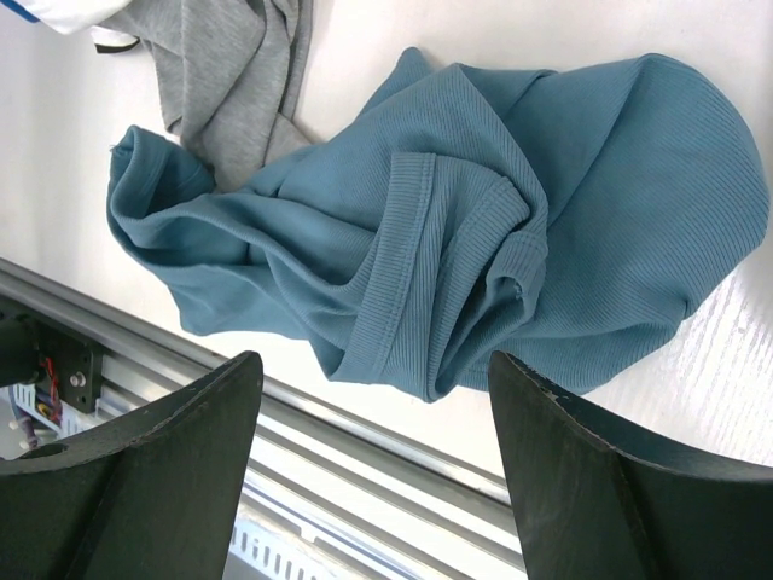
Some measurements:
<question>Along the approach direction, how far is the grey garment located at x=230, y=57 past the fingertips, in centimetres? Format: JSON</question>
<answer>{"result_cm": 19.0}</answer>
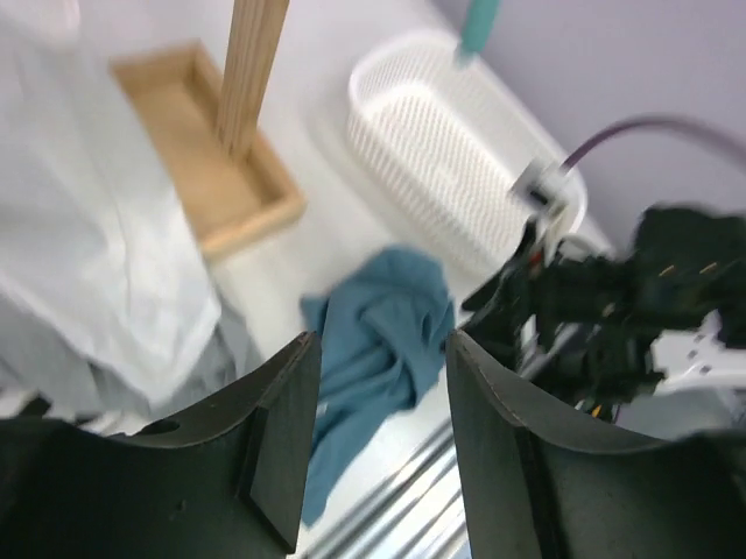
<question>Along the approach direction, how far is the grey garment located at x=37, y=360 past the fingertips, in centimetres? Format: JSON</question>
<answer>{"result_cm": 6.5}</answer>
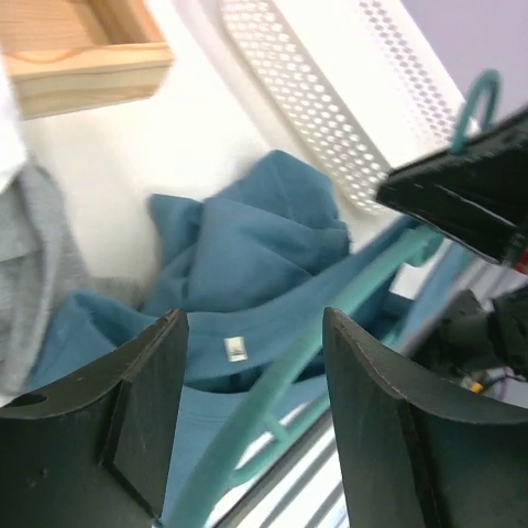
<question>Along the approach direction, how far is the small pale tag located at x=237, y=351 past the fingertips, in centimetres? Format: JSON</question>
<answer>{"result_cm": 6.0}</answer>
